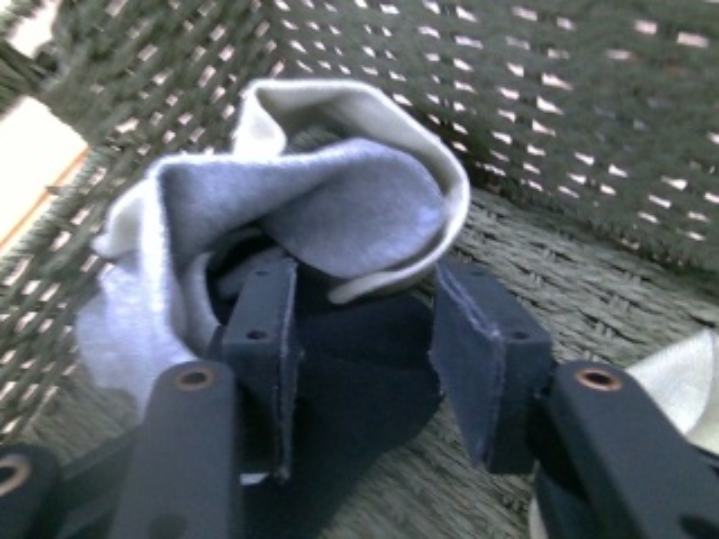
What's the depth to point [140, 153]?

I'd estimate 7 in.

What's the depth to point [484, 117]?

I'd estimate 7 in.

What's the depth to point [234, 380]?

I'd estimate 3 in.

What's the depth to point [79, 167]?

I'd estimate 6 in.

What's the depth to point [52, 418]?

I'd estimate 7 in.

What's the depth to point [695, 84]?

I'd estimate 5 in.

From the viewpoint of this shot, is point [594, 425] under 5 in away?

Yes.

